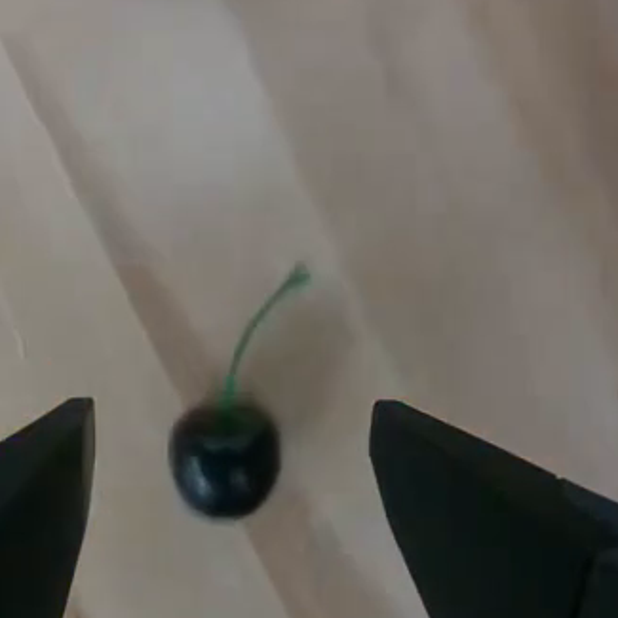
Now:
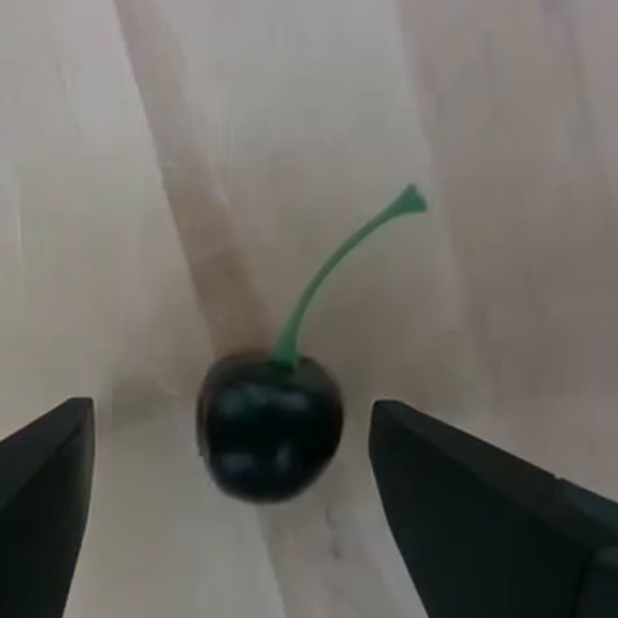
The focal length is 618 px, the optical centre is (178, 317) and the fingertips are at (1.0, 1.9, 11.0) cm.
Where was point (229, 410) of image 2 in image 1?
[193, 451]
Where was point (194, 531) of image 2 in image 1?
[184, 548]
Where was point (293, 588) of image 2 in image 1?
[286, 585]
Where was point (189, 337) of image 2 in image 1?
[160, 396]
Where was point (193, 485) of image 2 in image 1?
[181, 513]
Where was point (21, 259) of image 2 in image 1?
[23, 358]
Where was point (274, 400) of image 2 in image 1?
[224, 441]
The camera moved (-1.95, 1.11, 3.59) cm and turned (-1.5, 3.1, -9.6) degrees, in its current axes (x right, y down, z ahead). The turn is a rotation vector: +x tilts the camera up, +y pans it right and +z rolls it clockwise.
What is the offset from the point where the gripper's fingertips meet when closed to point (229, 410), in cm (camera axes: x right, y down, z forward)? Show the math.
Match in image 1: (193, 451)
Lens distortion: small
With the camera's turn undone = (193, 451) rotated by (1.5, -3.1, 9.6) degrees = (139, 432)
Parallax in x = 139 − 229 = -90 px
Pixels from centre = 139 − 178 = -39 px
Depth = (focal length × move right − pixels from centre × move ahead) ÷ parallax = (618 × (-1.95) − (-39) × 3.59) ÷ (-90) = (-1205.1 − (-140.01)) ÷ (-90) = -1065.09 ÷ (-90) = 11.8 cm
Right of the camera = (x − centre x) × depth ÷ focal length = (229 − 178) × 11.8 ÷ 618 = 1.0 cm
Down from the camera = (y − centre y) × depth ÷ focal length = (410 − 317) × 11.8 ÷ 618 = 1.8 cm
From the fingertips = (right, down, depth) − fingertips = (1.0, 1.8, 11.8) − (1.0, 1.9, 11.0) = (0.0, -0.1, 0.8) cm
Would closing now pinch that exact spot? maybe
